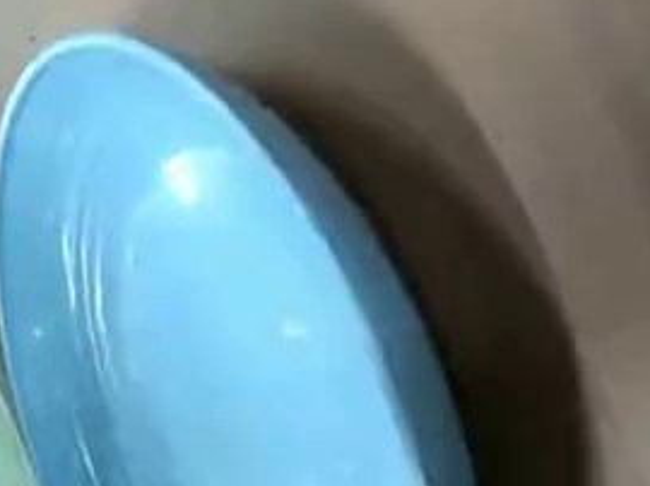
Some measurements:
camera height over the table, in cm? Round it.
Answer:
The camera is at 11 centimeters.
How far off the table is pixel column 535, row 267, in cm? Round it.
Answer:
It's 0 centimeters up.
